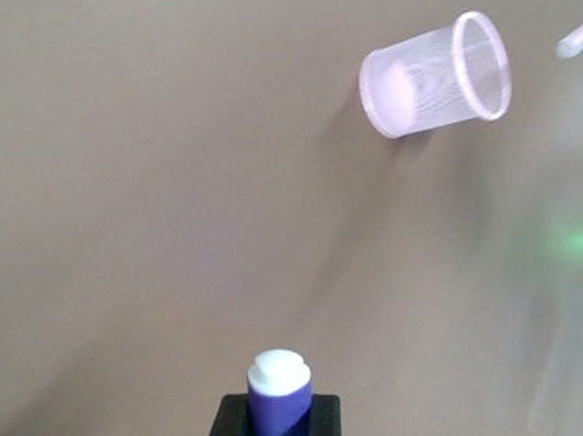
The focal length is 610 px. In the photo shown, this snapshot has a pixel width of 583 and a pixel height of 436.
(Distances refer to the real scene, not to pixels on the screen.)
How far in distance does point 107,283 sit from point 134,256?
0.86 inches

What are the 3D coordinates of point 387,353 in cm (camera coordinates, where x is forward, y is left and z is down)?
(49.7, -7.8, 11.1)

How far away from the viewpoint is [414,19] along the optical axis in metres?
0.604

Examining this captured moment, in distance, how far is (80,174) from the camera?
32.7 cm

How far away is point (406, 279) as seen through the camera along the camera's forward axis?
0.533 meters

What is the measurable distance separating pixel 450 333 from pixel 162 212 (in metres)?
0.330

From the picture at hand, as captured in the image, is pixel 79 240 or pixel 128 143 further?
pixel 128 143

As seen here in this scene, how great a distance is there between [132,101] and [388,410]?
0.310 metres

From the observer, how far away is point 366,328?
1.585ft

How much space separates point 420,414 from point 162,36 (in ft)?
1.208

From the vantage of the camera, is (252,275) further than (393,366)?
No

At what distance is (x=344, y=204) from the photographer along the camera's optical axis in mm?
484

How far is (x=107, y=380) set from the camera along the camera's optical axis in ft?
1.060

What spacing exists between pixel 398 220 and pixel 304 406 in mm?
404

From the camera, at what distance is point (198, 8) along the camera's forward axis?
1.313 ft

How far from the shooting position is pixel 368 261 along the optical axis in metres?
0.497

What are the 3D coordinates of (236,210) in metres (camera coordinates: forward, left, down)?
(0.402, 0.036, -0.005)

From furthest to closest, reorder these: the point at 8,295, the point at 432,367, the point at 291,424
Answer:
1. the point at 432,367
2. the point at 8,295
3. the point at 291,424

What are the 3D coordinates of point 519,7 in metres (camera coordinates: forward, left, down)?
(0.828, -0.319, -0.296)

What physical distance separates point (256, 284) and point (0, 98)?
18.9 cm

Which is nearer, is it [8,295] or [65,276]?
[8,295]

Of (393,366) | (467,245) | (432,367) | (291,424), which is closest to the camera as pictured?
(291,424)

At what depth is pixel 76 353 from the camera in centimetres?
31.3
